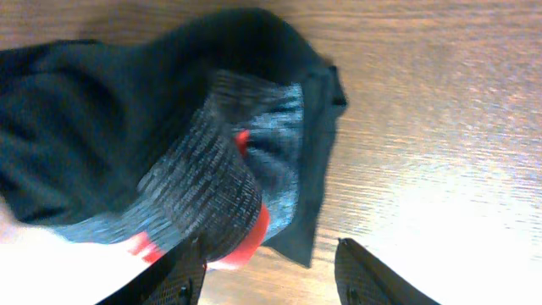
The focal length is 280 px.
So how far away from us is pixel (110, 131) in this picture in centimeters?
14.6 cm
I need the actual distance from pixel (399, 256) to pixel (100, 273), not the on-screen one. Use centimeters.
29.1 cm
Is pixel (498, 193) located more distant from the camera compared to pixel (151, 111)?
yes
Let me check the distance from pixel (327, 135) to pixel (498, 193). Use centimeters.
11.7 cm
